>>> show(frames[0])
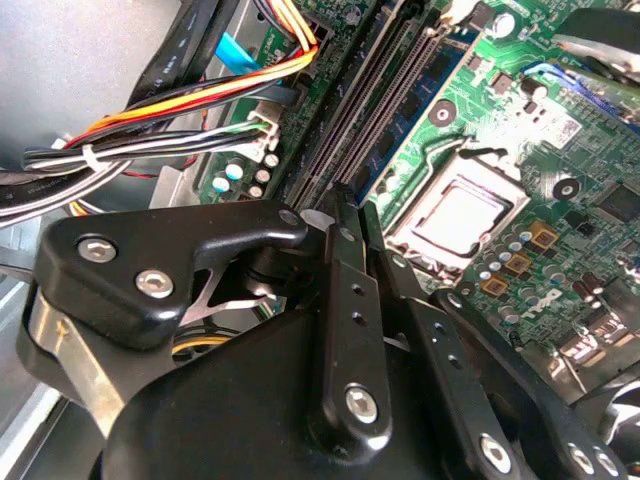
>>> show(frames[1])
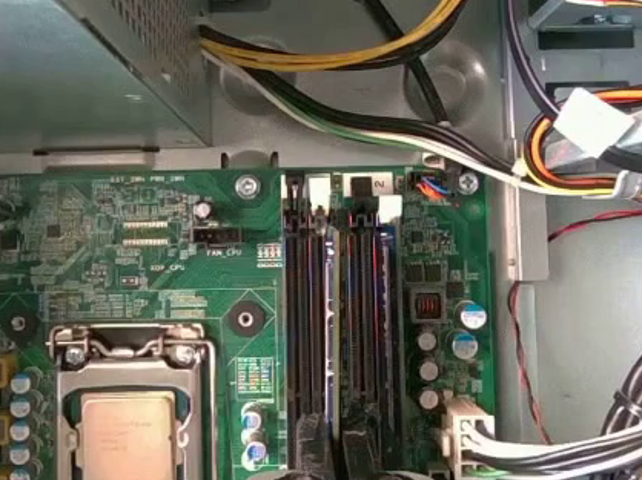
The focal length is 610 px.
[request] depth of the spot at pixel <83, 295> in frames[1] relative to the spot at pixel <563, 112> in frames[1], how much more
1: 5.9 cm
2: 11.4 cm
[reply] 1: 5.9 cm
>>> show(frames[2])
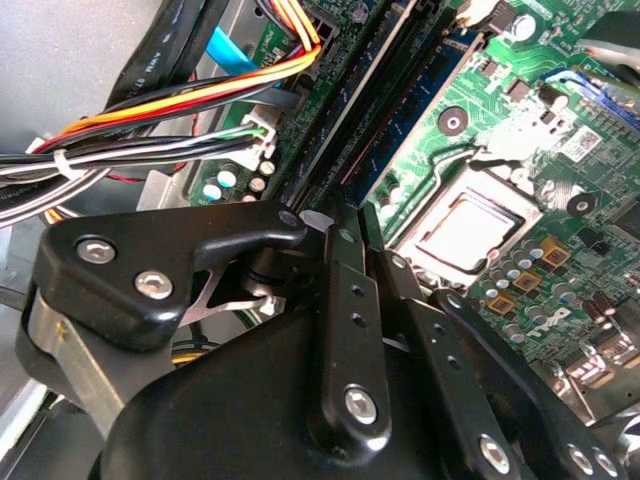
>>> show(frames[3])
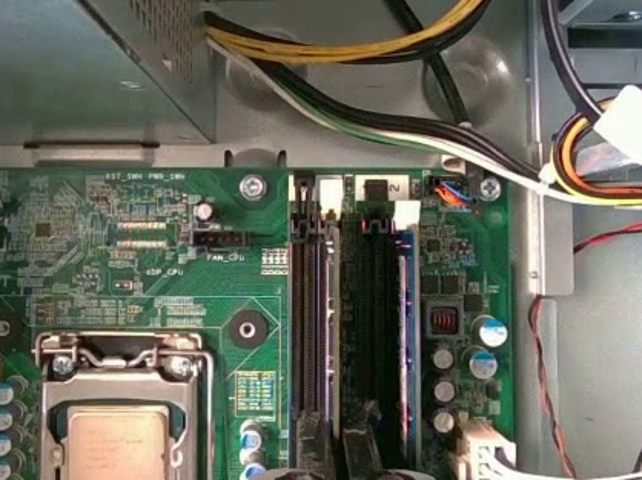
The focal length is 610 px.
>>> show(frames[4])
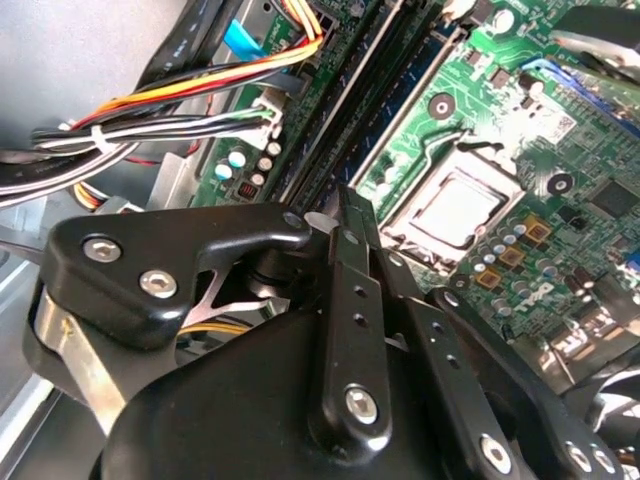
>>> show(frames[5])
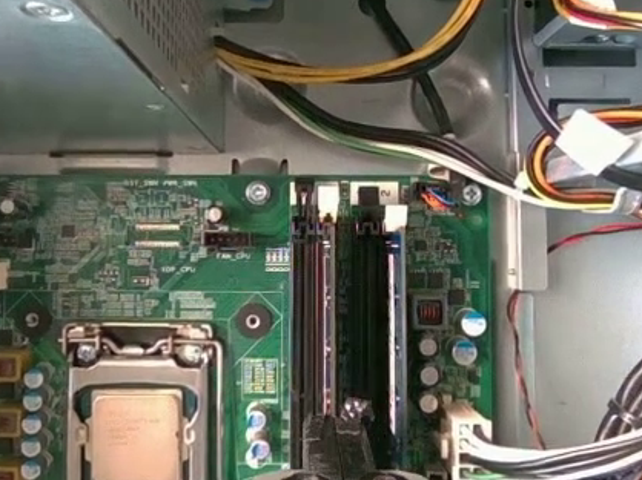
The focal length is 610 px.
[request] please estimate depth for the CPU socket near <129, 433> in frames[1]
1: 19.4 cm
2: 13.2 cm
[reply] 1: 19.4 cm
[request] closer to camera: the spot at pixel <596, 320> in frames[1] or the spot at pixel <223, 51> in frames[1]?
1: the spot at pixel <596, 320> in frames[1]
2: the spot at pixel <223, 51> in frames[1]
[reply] 2: the spot at pixel <223, 51> in frames[1]
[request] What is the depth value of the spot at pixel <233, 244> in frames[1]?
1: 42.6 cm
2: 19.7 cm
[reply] 2: 19.7 cm
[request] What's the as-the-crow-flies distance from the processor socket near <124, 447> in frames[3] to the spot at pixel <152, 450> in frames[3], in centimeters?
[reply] 0.9 cm
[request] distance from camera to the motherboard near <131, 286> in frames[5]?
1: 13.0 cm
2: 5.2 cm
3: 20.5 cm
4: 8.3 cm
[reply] 3: 20.5 cm
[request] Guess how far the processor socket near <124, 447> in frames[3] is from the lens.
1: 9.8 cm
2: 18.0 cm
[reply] 2: 18.0 cm
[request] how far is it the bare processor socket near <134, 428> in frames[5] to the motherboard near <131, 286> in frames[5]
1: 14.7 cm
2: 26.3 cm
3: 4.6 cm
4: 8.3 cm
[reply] 3: 4.6 cm
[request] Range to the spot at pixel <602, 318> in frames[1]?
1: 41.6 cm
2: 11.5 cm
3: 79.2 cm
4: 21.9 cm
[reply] 4: 21.9 cm
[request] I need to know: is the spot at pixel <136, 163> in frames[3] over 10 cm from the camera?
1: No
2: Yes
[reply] 2: Yes
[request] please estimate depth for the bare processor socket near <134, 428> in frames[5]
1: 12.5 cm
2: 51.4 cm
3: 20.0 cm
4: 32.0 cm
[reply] 3: 20.0 cm
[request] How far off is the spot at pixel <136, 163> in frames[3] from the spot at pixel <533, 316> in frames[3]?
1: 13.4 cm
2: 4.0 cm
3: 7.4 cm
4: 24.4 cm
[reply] 1: 13.4 cm
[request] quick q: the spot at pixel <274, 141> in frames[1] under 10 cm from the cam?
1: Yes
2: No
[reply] 2: No
